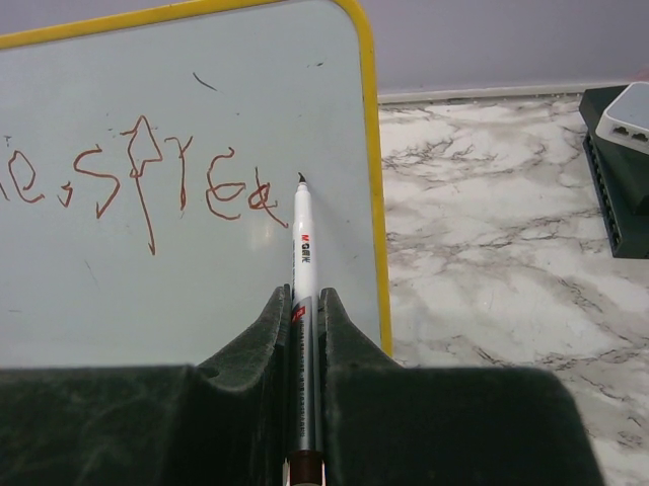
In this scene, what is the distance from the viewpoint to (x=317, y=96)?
0.18 meters

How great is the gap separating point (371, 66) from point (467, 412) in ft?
0.55

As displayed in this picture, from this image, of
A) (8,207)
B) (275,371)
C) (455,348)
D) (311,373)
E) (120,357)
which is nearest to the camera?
(275,371)

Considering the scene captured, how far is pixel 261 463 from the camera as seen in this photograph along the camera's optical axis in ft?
0.22

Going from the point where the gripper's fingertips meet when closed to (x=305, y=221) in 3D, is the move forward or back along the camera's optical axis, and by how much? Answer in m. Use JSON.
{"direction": "forward", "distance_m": 0.020}

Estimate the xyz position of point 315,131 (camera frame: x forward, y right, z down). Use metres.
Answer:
(0.186, -0.006, -0.054)

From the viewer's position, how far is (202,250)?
230 mm

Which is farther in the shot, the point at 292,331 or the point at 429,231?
the point at 429,231

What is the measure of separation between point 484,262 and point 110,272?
31.5cm

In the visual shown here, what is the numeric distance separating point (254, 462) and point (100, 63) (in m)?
0.20

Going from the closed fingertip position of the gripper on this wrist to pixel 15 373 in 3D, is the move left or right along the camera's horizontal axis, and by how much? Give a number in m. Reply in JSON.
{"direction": "left", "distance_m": 0.022}

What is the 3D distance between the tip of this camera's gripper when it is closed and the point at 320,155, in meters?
0.07

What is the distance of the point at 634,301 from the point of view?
13.01 inches

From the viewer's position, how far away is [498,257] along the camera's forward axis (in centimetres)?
38.0

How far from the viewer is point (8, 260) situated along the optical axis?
0.26 m

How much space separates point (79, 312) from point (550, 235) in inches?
16.13

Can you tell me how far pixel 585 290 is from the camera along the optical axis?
34.4 cm

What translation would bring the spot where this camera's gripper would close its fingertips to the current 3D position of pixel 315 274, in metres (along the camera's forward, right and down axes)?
(0.002, 0.001, -0.009)

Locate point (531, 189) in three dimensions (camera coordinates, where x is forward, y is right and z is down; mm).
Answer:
(421, 218, -60)

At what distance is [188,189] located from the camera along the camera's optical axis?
0.703 feet

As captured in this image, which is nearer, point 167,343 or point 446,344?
point 167,343

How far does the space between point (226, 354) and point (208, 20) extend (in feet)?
0.51

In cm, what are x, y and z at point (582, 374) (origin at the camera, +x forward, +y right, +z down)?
(30.4, 19.8, 9.9)

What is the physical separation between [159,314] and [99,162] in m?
0.10

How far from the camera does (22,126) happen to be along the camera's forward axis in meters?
0.21

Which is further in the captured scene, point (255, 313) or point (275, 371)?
point (255, 313)

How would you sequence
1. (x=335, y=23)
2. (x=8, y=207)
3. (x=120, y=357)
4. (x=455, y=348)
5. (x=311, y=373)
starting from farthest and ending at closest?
(x=455, y=348)
(x=120, y=357)
(x=8, y=207)
(x=335, y=23)
(x=311, y=373)
